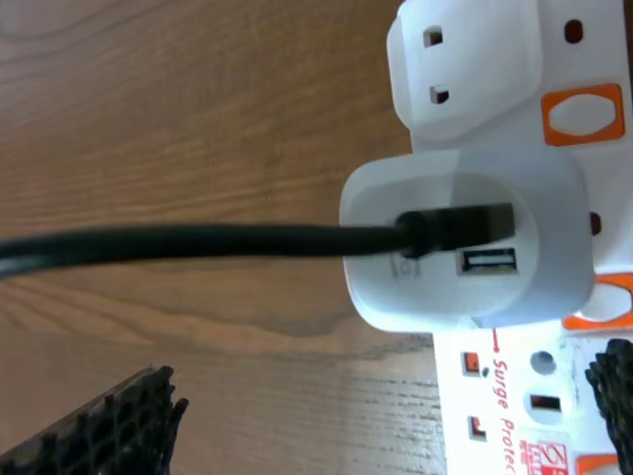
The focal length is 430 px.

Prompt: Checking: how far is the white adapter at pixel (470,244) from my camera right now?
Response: 8.0 centimetres

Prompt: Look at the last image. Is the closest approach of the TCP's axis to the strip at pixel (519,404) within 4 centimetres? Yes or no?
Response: No

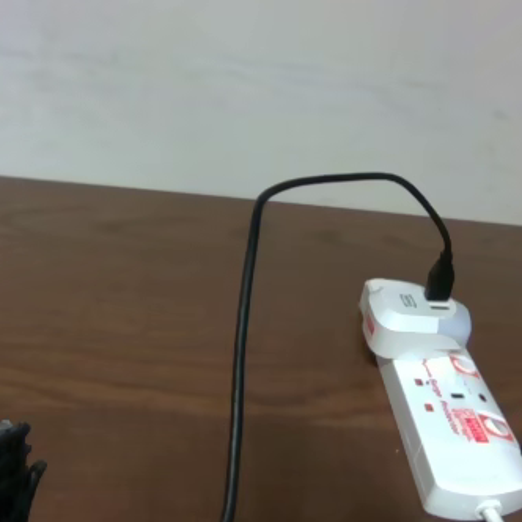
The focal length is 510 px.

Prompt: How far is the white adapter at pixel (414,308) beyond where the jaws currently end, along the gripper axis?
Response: 22.9 centimetres

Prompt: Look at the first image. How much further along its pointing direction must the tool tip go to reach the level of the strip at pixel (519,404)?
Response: 3.1 centimetres

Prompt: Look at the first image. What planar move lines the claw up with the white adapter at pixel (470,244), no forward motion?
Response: 1.9 centimetres right and 3.6 centimetres up

